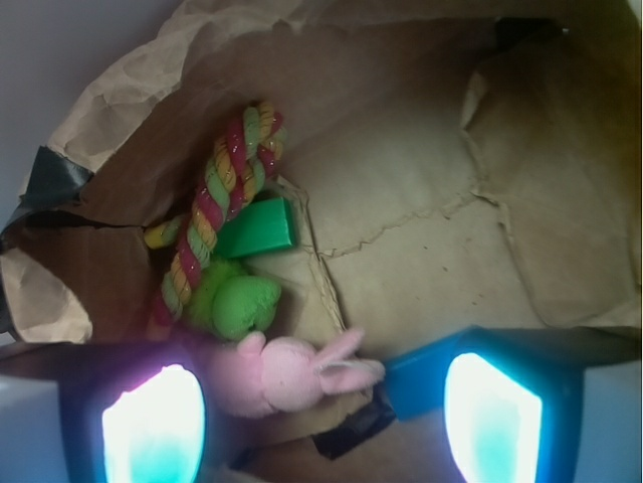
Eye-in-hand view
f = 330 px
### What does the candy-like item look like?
It is twisted like a rope, with red, green and yellow-orange strands.

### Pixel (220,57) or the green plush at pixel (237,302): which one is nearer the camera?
pixel (220,57)

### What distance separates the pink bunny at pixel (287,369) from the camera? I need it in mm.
162 millimetres

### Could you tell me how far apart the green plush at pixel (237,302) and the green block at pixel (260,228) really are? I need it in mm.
46 millimetres

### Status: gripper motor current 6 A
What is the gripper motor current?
6 A

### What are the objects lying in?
A brown paper bag

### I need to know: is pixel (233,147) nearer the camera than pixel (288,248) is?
yes

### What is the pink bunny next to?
The pink bunny is next to a green plush toy.

